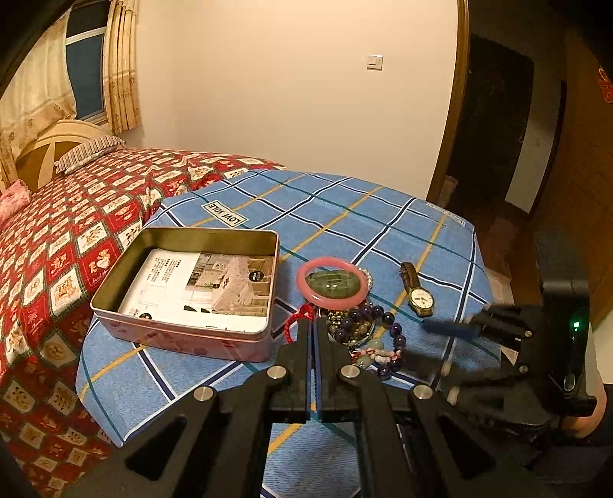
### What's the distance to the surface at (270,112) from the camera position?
Somewhere near 136.5cm.

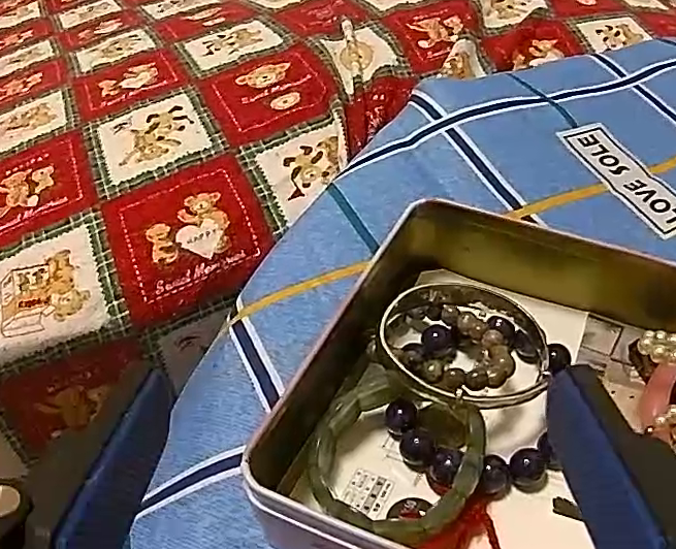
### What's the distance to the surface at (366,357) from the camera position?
Somewhere near 24.1cm.

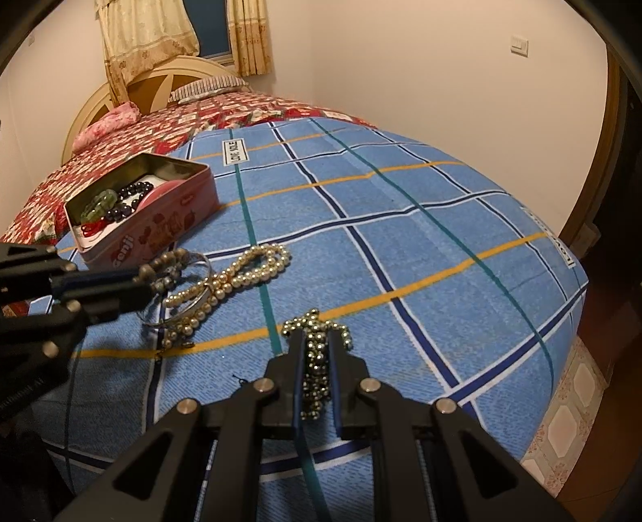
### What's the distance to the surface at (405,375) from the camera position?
Somewhere near 11.1cm.

